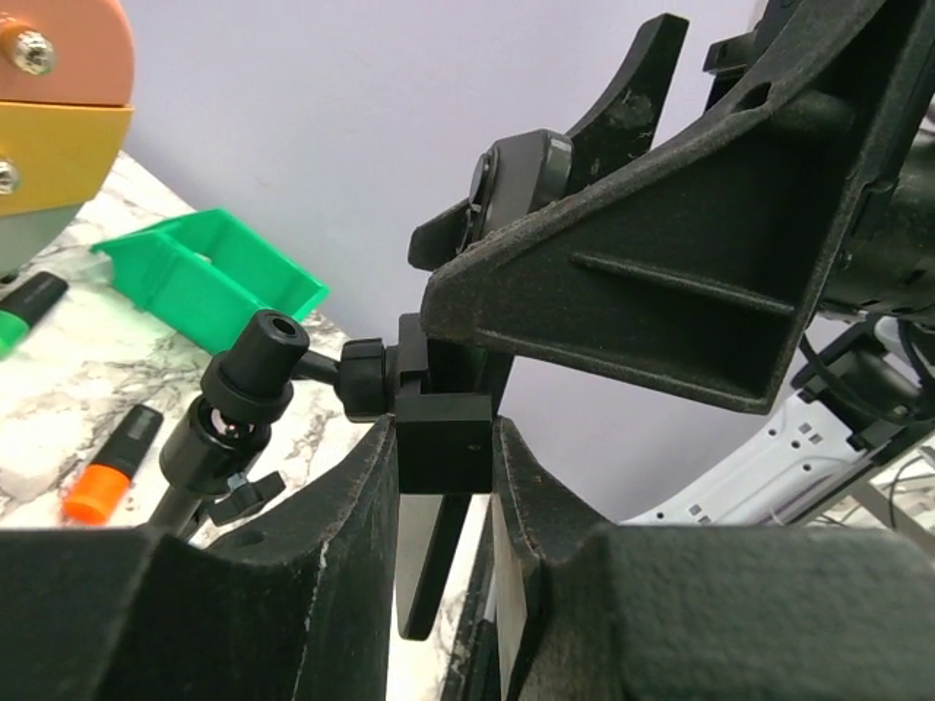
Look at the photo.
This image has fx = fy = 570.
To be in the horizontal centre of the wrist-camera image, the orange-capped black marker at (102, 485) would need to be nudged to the right.
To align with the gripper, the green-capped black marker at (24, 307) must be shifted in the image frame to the right.
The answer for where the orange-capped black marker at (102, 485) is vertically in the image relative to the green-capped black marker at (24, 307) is down.
